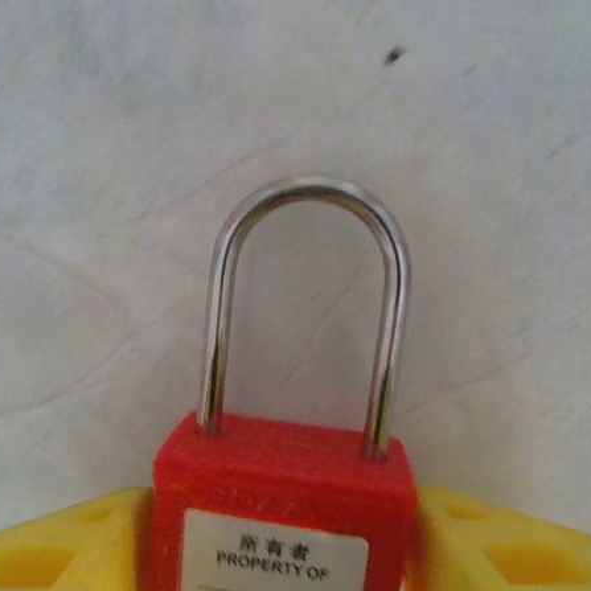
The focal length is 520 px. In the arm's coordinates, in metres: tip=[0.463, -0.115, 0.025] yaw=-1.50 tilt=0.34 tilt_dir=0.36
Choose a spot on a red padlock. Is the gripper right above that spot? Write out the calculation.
Red padlock: pixel (279, 530)
Spot straight below the gripper: (276, 515)
Gap right in the image: about 0.002 m
Gap up in the image: about 0.007 m (measured in the arm's xy plane; from this camera angle, the point appears below the landing spot)
Image right, in the arm's axes = (cos(yaw), sin(yaw)) = (cos(-1.50), sin(-1.50)) = (0.071, -0.997)
Image up, in the arm's axes = (-sin(yaw), cos(yaw)) = (0.997, 0.071)
Move = gap right * image right + gap up * image up = 0.002 * (0.071, -0.997) + 0.007 * (0.997, 0.071) = (0.007, -0.001) m
Goal = tip + move = (0.463, -0.115) + (0.007, -0.001) = (0.470, -0.116) m
Length of the move = sqrt(0.007^2 + (-0.001)^2) = 0.007 m
Lined up (within 0.02 m)? 0.007 < 0.02, so yes
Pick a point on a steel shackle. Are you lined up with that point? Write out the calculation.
Steel shackle: pixel (306, 304)
Spot straight below the gripper: (276, 515)
Gap right in the image: about 0.006 m
Gap up in the image: about 0.038 m
Image right, in the arm's axes = (cos(yaw), sin(yaw)) = (cos(-1.50), sin(-1.50)) = (0.071, -0.997)
Image up, in the arm's axes = (-sin(yaw), cos(yaw)) = (0.997, 0.071)
Move = gap right * image right + gap up * image up = 0.006 * (0.071, -0.997) + 0.038 * (0.997, 0.071) = (0.038, -0.003) m
Goal = tip + move = (0.463, -0.115) + (0.038, -0.003) = (0.501, -0.118) m
Length of the move = sqrt(0.038^2 + (-0.003)^2) = 0.038 m
Lined up (within 0.02 m)? 0.038 >= 0.02, so no
